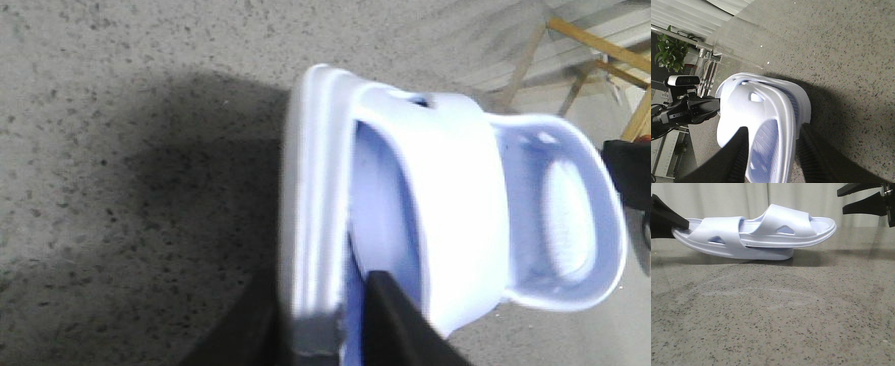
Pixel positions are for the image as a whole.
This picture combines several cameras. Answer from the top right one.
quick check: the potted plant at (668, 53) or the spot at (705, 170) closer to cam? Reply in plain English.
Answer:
the spot at (705, 170)
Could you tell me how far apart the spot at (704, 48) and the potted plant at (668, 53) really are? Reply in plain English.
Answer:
58.2 centimeters or so.
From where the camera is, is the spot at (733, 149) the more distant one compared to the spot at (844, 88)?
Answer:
no
